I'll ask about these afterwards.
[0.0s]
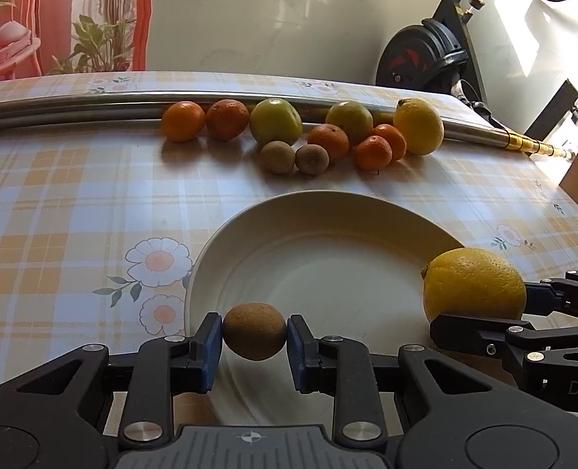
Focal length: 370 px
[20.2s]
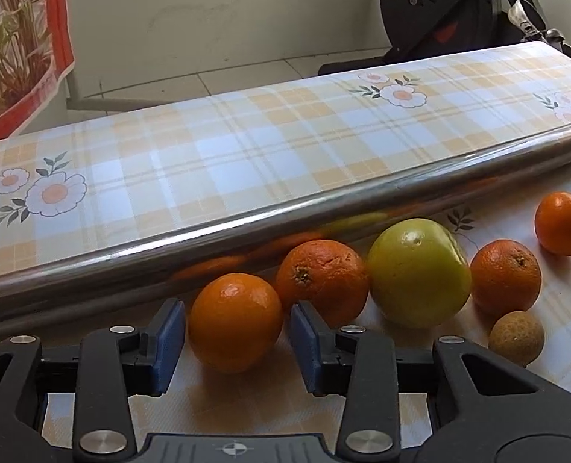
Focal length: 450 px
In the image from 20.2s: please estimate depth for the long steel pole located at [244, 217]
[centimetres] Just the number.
19.7
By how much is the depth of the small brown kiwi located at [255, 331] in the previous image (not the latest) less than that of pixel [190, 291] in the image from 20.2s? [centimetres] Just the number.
5.6
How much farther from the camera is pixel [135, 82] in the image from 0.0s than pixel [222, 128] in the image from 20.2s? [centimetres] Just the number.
9.6
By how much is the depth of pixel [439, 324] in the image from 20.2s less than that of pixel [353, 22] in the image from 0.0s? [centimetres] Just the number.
117.7
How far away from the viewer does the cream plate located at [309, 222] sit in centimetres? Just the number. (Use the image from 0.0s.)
24.2
